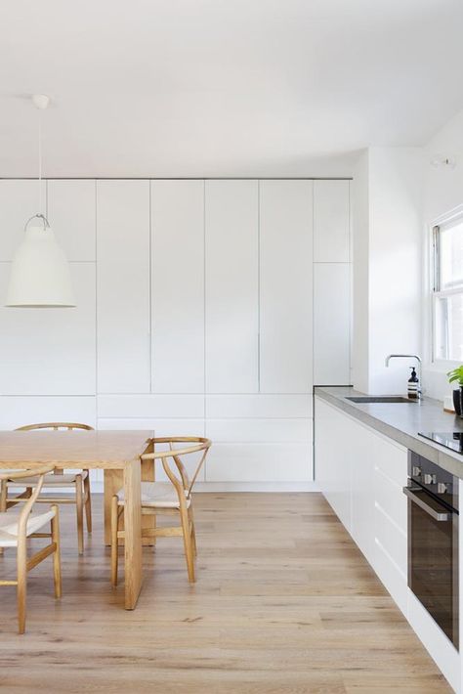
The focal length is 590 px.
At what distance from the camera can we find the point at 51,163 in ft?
15.0

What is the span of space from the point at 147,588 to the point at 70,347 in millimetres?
2473

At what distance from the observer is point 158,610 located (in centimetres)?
275

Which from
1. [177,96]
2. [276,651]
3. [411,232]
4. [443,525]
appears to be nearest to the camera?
[443,525]

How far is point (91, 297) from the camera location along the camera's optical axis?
493 centimetres

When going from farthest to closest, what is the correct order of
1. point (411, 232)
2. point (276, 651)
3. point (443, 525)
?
point (411, 232) > point (276, 651) > point (443, 525)

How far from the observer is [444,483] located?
6.62 ft

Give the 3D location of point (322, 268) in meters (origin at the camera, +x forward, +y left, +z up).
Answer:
(4.94, -0.77, 0.66)

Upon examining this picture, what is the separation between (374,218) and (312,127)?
0.84 meters

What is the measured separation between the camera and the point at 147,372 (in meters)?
4.93

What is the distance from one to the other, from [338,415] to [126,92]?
2.37 meters

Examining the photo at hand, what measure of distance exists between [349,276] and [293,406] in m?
1.18

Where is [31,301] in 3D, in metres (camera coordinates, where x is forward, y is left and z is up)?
(2.95, 1.00, 0.23)

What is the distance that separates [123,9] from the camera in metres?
2.43

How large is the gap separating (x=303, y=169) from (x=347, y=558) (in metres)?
2.96

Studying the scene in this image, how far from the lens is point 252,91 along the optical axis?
3.23m

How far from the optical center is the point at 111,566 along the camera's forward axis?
3.01 meters

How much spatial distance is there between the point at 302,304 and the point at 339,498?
173 centimetres

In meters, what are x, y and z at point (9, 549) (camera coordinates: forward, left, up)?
(3.61, 1.36, -1.24)

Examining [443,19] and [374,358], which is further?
[374,358]

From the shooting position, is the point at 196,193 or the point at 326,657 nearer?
the point at 326,657

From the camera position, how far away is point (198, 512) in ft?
14.4

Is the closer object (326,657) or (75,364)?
(326,657)
